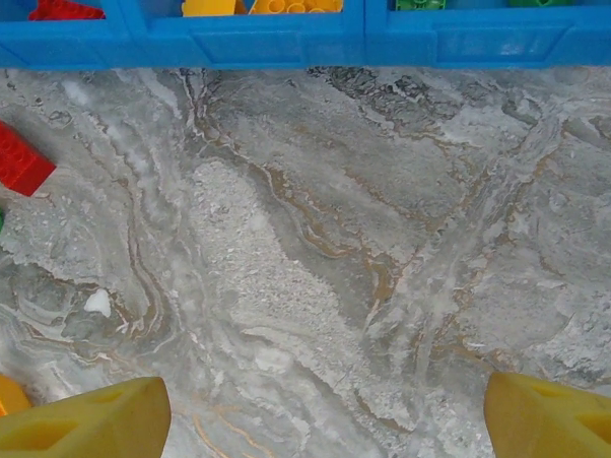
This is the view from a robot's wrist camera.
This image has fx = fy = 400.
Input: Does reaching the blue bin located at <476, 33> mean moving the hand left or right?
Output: Right
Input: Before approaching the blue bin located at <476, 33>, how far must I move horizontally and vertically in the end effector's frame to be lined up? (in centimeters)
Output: Right by 8.8 cm, then up by 8.5 cm
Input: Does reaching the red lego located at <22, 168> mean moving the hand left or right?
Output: Left
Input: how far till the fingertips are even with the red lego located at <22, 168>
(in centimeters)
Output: 22.0 cm
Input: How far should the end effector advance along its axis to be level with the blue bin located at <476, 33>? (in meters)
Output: 0.186 m
